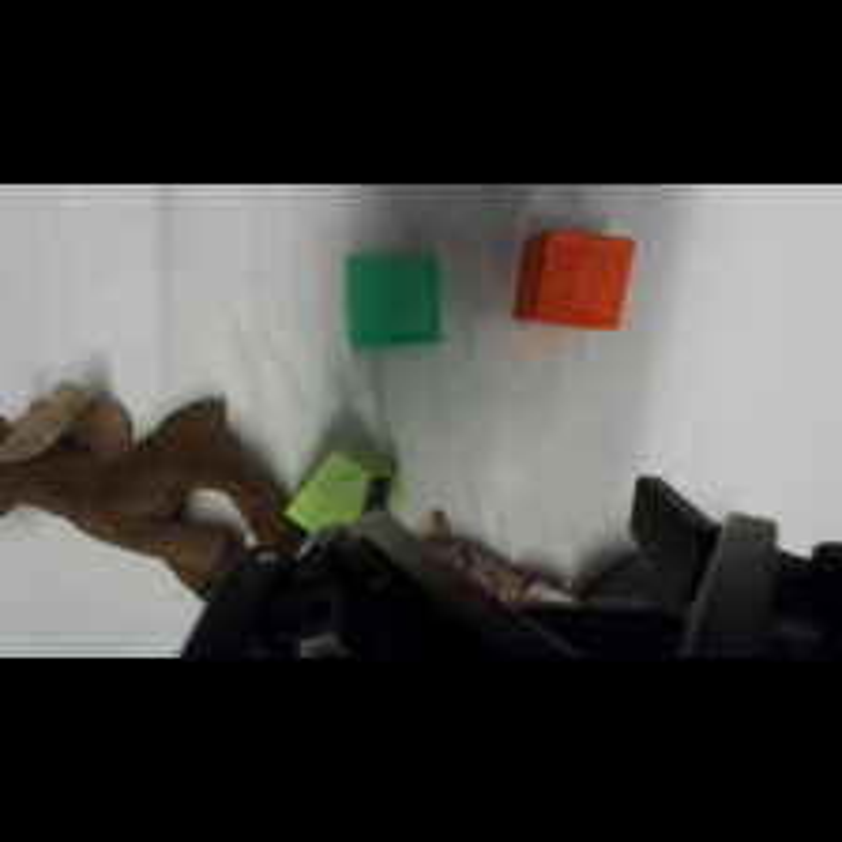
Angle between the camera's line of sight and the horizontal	78°
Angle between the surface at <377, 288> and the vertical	89°
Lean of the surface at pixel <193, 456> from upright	64°
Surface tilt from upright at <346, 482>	89°
